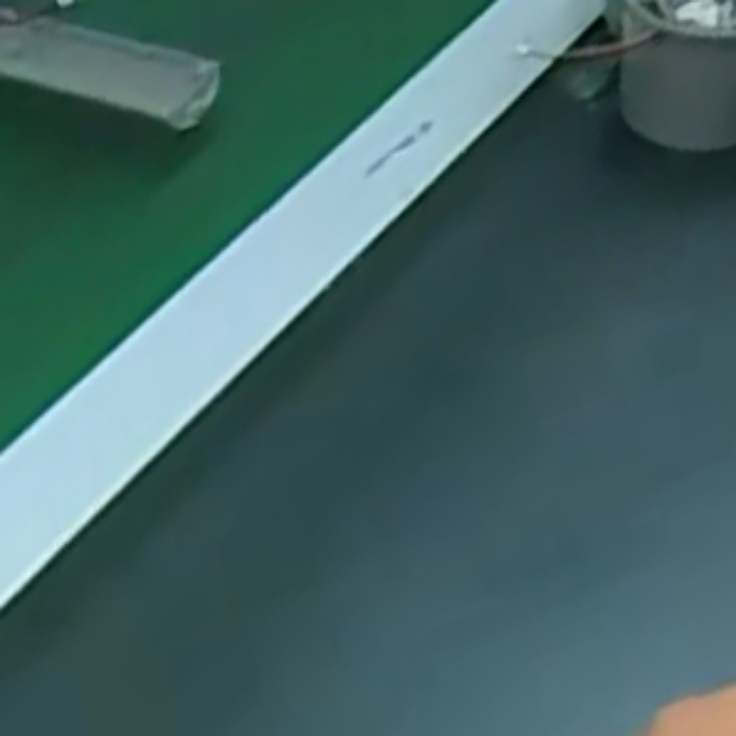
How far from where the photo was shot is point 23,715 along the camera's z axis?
1.397ft

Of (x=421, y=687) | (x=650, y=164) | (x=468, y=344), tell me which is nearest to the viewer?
(x=421, y=687)

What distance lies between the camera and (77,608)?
0.446m

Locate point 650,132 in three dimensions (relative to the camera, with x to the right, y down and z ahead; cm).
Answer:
(9.5, -8.0, 57.6)

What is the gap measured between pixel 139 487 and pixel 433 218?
0.143 metres

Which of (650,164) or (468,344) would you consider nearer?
(468,344)

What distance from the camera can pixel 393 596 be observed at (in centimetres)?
45.4

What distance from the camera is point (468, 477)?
481 millimetres

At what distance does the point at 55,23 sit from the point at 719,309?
258 millimetres

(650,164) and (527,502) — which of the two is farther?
(650,164)

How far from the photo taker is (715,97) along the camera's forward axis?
561mm

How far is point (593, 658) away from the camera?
44.7cm

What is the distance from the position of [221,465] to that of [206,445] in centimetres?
1.0

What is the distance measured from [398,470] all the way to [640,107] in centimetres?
16.7

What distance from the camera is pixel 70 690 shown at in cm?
43.2

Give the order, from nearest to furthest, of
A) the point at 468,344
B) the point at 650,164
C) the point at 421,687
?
1. the point at 421,687
2. the point at 468,344
3. the point at 650,164

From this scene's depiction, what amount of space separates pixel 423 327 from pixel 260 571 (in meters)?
0.105

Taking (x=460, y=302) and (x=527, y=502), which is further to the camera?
(x=460, y=302)

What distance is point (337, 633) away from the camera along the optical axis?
0.446 meters

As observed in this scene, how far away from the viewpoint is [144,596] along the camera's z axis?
44.8cm

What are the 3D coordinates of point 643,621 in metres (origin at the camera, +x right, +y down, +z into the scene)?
(0.071, 0.065, 0.450)

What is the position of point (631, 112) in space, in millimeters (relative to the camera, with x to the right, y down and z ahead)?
(88, -86, 572)

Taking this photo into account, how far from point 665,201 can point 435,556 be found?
16.5 centimetres
